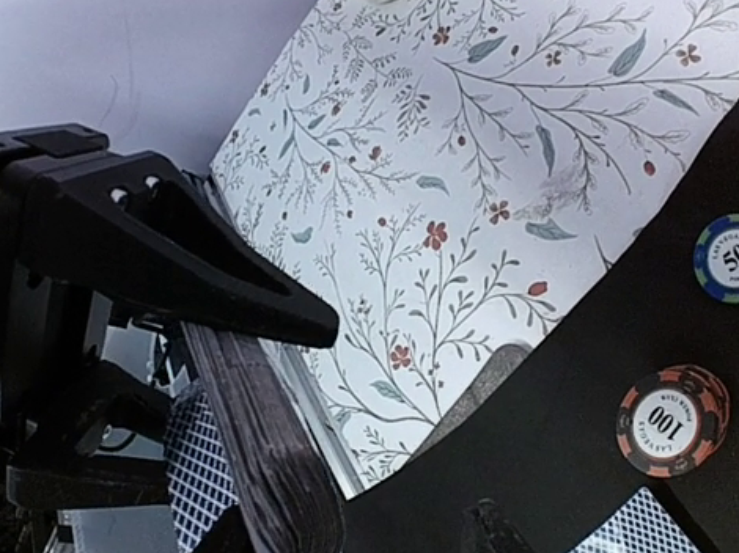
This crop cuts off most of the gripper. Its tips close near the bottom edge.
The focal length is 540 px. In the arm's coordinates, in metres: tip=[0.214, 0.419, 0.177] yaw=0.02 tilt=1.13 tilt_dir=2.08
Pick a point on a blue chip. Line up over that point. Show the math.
Blue chip: at (735, 263)
Spot straight below the gripper: (359, 526)
Offset right in the picture ≈ 0.069 m
Offset up in the picture ≈ 0.084 m
Picture right, in the arm's axes = (cos(yaw), sin(yaw)) = (cos(0.02), sin(0.02)) = (1.000, 0.020)
Picture up, in the arm's axes = (-sin(yaw), cos(yaw)) = (-0.020, 1.000)
Move = offset right × picture right + offset up × picture up = 0.069 × (1.000, 0.020) + 0.084 × (-0.020, 1.000) = (0.067, 0.085) m
Goal = tip + move = (0.214, 0.419) + (0.067, 0.085) = (0.281, 0.504) m
Length of the move = √(0.067² + 0.085²) = 0.108 m
Lined up to begin with (within 0.02 m)? 0.108 ≥ 0.02, so no
